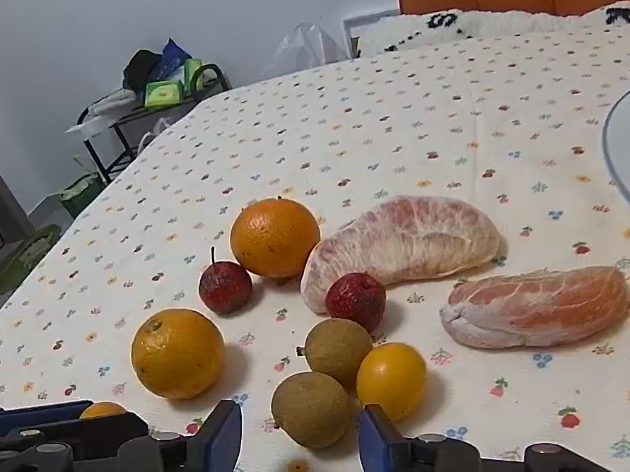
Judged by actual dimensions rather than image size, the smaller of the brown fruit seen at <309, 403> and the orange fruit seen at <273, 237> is the brown fruit.
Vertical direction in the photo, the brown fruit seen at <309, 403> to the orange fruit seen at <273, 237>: up.
